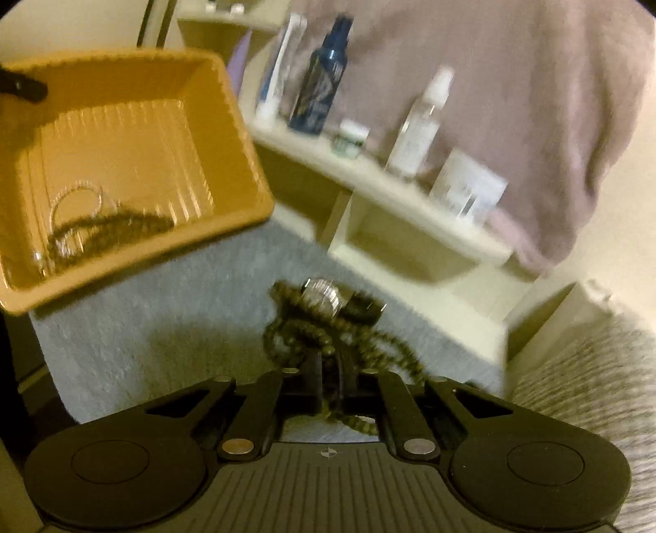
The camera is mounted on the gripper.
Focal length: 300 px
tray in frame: True
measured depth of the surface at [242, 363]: 198 millimetres
